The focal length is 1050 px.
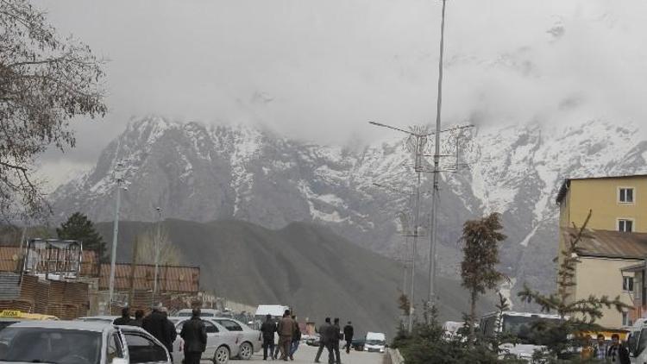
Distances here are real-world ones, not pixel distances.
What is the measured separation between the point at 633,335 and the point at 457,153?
20.7 m

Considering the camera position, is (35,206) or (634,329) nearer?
(35,206)

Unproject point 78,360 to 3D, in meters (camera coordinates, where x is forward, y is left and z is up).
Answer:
(13.17, 3.07, -2.23)

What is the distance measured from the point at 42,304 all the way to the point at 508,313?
60.8 ft

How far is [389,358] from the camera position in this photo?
1911 inches

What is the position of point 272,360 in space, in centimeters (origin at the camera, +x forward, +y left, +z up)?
(3781, 184, -643)

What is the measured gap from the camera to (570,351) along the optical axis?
14.6 meters

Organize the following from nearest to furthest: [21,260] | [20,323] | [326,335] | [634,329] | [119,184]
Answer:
[20,323], [634,329], [326,335], [21,260], [119,184]

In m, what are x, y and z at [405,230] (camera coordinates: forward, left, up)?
(69.88, -5.47, -3.24)

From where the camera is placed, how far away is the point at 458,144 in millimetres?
46969

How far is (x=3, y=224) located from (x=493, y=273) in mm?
25493

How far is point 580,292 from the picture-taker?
3132 inches

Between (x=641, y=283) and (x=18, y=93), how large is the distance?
59735mm

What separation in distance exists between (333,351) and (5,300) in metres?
11.6

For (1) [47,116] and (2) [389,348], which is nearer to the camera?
(1) [47,116]

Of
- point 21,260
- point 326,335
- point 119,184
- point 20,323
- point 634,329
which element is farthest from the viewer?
point 119,184

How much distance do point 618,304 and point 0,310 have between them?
71.5 feet

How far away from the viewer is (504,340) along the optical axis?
778 inches

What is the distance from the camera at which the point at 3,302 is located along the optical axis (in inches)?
1430

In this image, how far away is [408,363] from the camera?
87.1ft

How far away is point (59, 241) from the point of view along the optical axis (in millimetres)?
55250

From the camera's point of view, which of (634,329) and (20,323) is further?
(634,329)

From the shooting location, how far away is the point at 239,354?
118 feet
